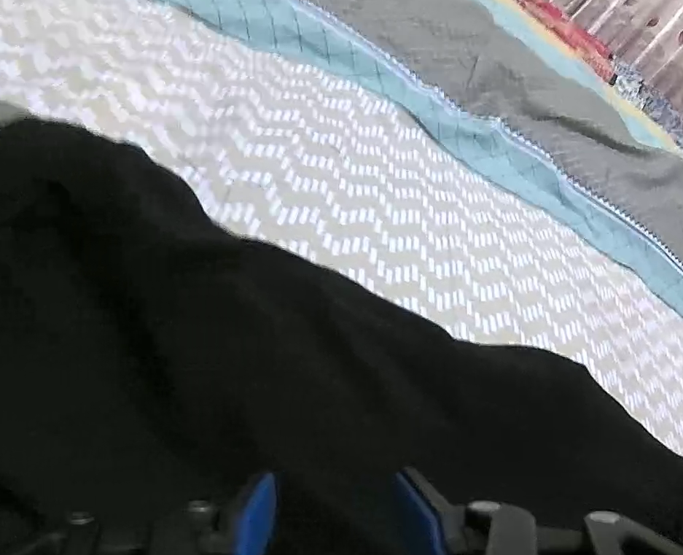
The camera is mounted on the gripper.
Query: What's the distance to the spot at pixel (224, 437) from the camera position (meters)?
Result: I'd estimate 0.195 meters.
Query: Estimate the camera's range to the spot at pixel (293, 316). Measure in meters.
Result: Looks like 0.241 meters.
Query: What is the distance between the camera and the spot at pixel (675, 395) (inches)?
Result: The spot at pixel (675, 395) sits about 17.6 inches away.
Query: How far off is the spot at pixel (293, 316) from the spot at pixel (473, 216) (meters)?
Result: About 0.274 meters.
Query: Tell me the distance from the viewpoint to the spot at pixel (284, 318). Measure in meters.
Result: I'd estimate 0.235 meters.
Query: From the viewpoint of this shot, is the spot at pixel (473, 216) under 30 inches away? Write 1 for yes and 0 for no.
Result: 1
